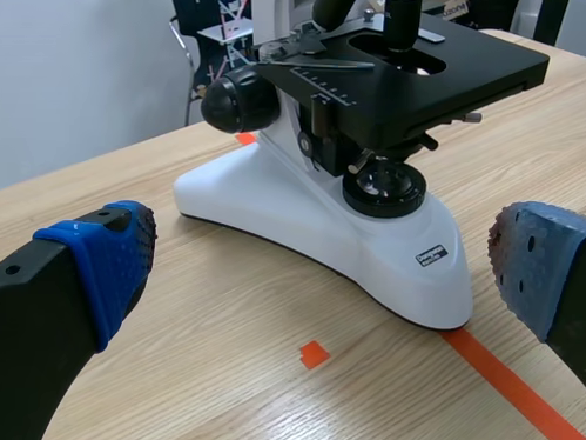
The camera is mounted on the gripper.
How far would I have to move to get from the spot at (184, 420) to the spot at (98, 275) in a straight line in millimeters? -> About 247 mm apart.
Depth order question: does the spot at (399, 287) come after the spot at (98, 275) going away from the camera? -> yes
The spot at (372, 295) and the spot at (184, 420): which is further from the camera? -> the spot at (372, 295)
